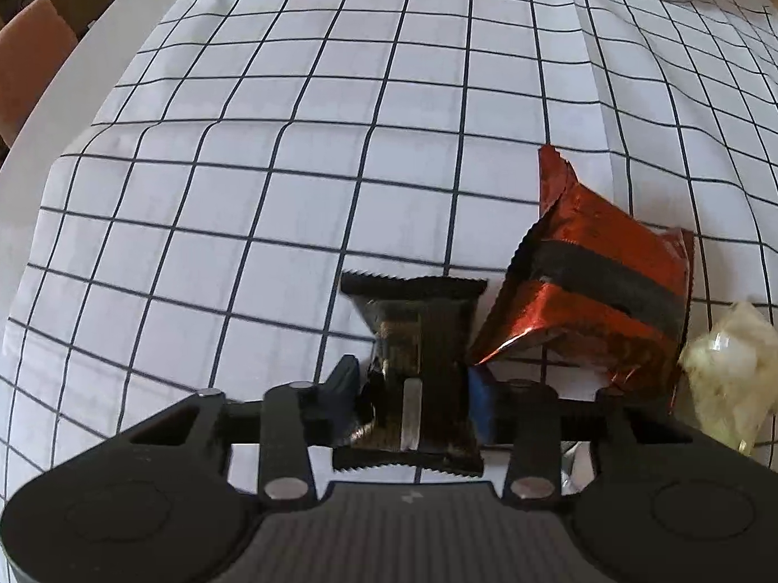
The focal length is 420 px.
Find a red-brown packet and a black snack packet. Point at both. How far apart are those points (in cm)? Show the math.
Red-brown packet: at (597, 287), depth: about 12.7 cm
Black snack packet: at (413, 401), depth: about 12.4 cm
Offset across the image: about 6.9 cm
Depth offset = 12.7 - 12.4 = 0.3 cm
Distance = sqrt(offset across the image^2 + depth offset^2) = sqrt(6.9^2 + 0.3^2) = 6.9 cm
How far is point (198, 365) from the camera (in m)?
0.168
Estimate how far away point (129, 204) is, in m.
0.199
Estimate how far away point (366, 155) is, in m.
0.208
